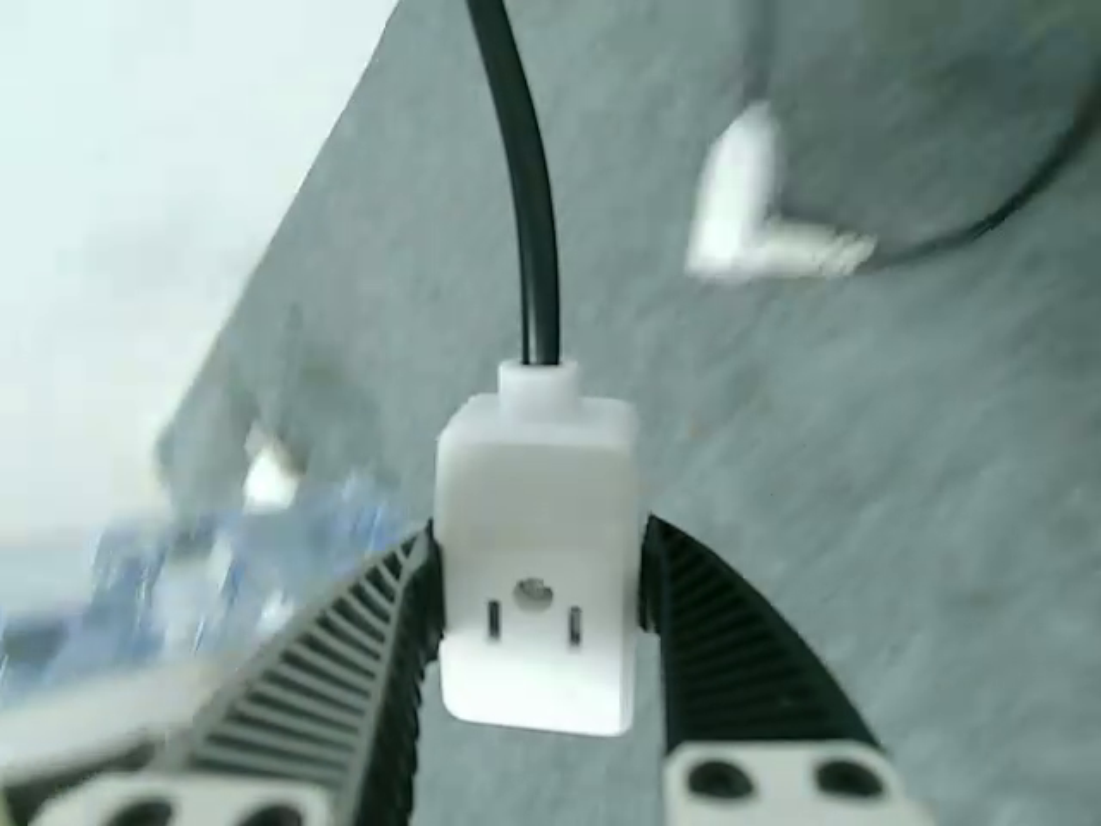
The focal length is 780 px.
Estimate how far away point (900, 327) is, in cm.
29.3
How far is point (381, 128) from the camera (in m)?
0.522
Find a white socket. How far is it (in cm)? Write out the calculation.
Position in the image: (539, 499)
Opposite edges: (442, 548), (639, 548)
Span in pixels = 639 - 442 = 197 px
Physical span ≈ 3.0 cm
Depth = focal length × physical span / span in pixels = 780 × 3.0 / 197 = 11.9 cm
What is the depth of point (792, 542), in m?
0.323
